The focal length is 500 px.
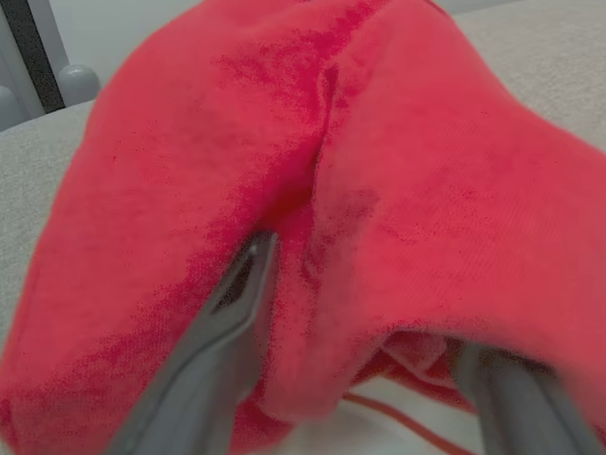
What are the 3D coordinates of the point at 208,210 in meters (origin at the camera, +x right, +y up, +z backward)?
(-0.018, 0.003, -0.097)

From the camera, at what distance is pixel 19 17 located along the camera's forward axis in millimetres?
497

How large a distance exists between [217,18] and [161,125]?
1.33 inches

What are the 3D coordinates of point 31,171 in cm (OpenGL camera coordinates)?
(-13.1, 2.7, -25.4)

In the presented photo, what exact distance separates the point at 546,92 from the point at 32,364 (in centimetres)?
28.2

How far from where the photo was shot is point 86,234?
0.331 ft

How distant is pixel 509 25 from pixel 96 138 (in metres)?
0.349

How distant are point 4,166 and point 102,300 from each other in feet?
0.673

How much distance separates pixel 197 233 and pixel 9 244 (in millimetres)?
158

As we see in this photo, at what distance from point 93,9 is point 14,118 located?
141mm

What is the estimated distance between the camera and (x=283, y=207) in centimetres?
10.4

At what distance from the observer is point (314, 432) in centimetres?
14.7

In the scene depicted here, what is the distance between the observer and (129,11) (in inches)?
21.15

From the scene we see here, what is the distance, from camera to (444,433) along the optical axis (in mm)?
138

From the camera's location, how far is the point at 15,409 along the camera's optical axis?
9.5 cm

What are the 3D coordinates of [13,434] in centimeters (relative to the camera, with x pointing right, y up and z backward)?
(-5.5, -3.9, -10.0)

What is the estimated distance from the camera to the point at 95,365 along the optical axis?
0.093 metres

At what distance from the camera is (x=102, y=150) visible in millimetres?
107
